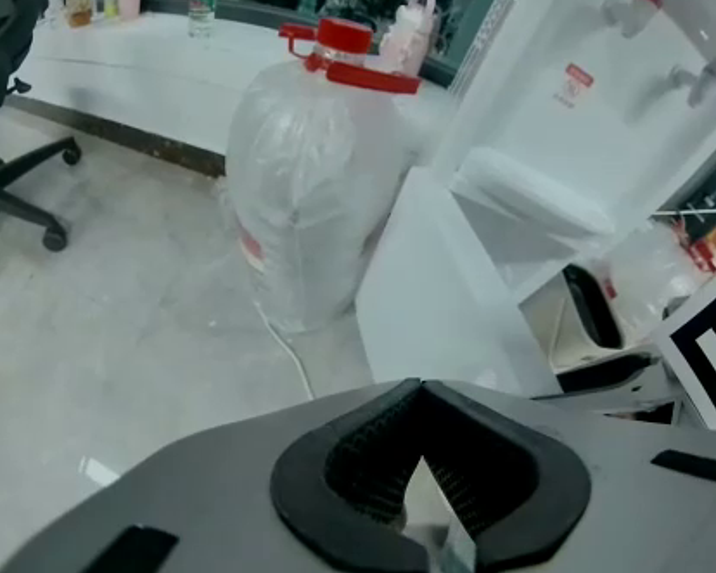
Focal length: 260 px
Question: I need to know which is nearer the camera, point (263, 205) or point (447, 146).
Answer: Point (447, 146).

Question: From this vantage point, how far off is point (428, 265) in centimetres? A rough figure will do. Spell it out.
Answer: Twenty-eight centimetres.

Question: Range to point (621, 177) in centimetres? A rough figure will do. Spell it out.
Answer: Twenty centimetres.

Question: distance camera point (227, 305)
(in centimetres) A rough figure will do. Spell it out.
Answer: Fifty-five centimetres.

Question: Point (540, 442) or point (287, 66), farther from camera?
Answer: Point (287, 66).

